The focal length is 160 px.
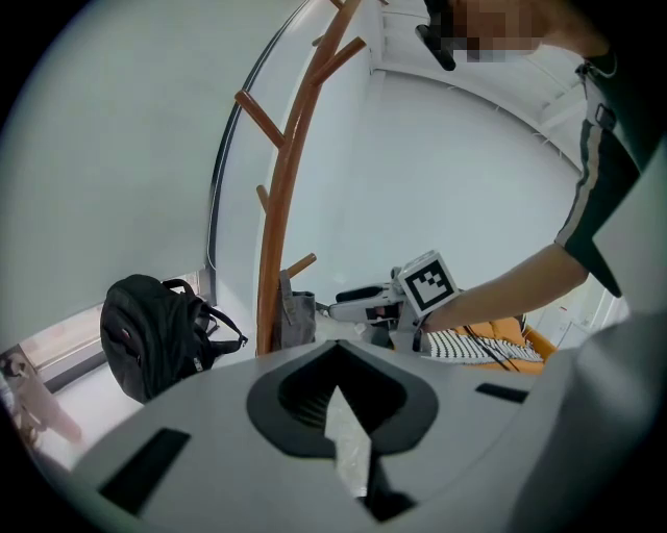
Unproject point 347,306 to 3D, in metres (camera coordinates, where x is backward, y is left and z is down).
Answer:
(-0.249, -0.021, 0.063)

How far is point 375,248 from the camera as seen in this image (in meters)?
1.381

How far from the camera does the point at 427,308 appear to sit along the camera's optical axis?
0.179 metres

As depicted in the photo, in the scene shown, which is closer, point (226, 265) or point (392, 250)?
point (226, 265)

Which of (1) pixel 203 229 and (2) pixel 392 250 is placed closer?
(1) pixel 203 229

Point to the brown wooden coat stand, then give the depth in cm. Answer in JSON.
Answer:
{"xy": [278, 210], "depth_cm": 20.1}

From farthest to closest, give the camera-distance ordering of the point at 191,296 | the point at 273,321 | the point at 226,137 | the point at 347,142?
the point at 347,142
the point at 226,137
the point at 191,296
the point at 273,321

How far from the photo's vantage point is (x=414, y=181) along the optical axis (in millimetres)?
1162

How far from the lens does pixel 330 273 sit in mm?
1535

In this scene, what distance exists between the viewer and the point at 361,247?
55.51 inches

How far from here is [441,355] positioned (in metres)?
0.809

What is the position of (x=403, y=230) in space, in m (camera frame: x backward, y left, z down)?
(-1.285, -0.600, -0.323)

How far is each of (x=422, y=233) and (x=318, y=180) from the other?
96.3 cm

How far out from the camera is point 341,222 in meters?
1.392

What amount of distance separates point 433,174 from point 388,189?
42.6 cm

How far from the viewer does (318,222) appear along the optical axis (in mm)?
1155

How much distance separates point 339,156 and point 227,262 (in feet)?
3.622

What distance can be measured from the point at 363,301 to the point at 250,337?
2.215 ft

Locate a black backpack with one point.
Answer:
(155, 333)

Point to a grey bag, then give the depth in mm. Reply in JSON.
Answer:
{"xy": [298, 318], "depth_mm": 280}
